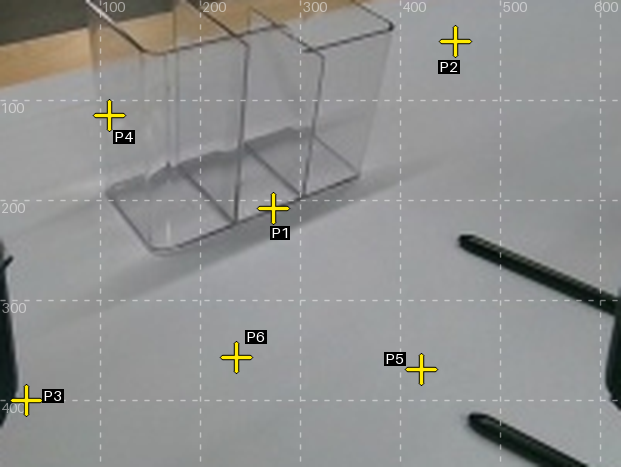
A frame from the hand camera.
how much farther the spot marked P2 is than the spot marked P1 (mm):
178
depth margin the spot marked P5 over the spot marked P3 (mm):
37
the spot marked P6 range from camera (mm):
266
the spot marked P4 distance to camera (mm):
286
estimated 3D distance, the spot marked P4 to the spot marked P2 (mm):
314
